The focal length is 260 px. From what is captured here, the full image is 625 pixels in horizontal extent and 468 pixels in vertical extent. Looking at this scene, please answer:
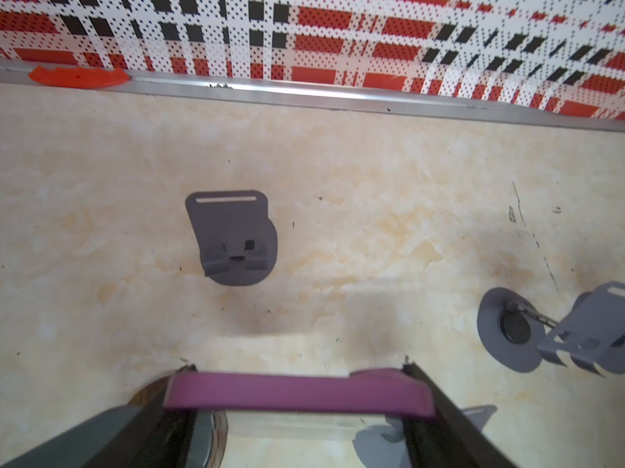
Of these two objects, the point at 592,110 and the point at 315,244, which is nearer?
the point at 315,244

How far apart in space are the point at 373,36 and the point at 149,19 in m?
0.288

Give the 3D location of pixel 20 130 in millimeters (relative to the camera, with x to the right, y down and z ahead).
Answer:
(-332, -110, 280)

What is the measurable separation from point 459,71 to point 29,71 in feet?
2.009

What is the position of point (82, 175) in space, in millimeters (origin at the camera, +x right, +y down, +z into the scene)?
(-256, -61, 278)

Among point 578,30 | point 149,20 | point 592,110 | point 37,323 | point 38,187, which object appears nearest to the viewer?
point 37,323

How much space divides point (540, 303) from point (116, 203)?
1.655 ft

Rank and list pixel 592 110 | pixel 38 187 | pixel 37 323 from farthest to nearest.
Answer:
1. pixel 592 110
2. pixel 38 187
3. pixel 37 323

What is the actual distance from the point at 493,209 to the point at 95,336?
0.480 m

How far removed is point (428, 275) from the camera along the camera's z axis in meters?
0.320

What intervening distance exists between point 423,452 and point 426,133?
0.391 m

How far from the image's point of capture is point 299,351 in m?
0.266

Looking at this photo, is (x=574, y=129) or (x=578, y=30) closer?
(x=578, y=30)

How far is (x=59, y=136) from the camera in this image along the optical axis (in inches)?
11.30

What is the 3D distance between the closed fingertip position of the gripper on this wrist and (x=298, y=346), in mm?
182

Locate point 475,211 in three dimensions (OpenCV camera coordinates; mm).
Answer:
(215, -28, 363)

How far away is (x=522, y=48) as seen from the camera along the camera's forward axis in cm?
39.9

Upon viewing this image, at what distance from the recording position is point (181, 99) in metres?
0.336

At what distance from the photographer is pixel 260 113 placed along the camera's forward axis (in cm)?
34.9

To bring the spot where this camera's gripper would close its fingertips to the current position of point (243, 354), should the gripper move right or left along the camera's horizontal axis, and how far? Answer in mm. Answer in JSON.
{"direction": "left", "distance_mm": 62}

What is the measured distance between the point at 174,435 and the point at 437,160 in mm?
401

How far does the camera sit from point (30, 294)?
0.235 metres

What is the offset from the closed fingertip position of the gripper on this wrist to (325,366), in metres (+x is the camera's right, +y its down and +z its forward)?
(0.018, 0.074, 0.173)

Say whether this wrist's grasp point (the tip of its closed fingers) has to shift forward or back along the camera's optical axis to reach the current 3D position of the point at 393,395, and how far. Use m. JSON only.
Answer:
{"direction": "back", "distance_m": 0.018}

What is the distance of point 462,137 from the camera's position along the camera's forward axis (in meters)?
0.402

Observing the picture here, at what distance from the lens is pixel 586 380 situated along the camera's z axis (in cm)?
31.6

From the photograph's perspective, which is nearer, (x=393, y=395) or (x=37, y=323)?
(x=393, y=395)
